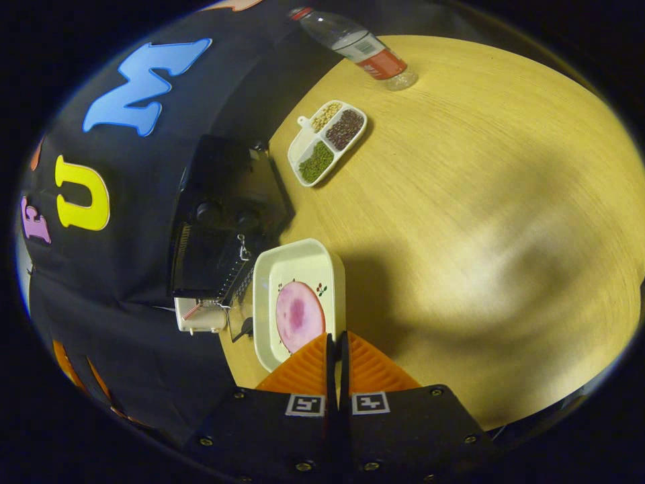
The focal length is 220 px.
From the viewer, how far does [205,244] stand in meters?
0.341

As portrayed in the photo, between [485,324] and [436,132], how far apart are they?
0.222 meters

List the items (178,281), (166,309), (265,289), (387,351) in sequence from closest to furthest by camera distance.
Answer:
(387,351) → (265,289) → (178,281) → (166,309)

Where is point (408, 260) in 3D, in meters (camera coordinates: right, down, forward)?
(0.084, 0.020, 0.197)

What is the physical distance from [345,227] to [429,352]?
0.630 feet

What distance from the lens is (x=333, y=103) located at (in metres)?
0.301

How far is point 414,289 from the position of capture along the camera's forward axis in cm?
18.7

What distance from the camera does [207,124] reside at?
39.2 cm

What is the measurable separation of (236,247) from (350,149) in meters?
0.267

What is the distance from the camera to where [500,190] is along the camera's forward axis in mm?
132

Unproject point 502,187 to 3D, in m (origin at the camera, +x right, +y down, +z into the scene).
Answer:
(0.154, -0.055, 0.131)

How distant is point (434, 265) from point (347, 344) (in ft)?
0.379

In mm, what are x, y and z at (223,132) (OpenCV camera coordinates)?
(-253, -314, 432)

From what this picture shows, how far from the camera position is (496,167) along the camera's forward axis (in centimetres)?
13.4

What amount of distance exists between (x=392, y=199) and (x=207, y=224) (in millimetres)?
264

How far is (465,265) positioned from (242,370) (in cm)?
69.1

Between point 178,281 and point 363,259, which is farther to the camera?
point 178,281

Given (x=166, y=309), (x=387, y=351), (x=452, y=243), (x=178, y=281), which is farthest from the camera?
(x=166, y=309)

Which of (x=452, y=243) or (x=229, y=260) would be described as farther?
(x=229, y=260)

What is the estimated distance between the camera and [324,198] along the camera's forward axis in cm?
30.8

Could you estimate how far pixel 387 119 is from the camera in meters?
0.234

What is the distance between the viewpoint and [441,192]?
0.178 m

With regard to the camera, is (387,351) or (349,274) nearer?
(387,351)
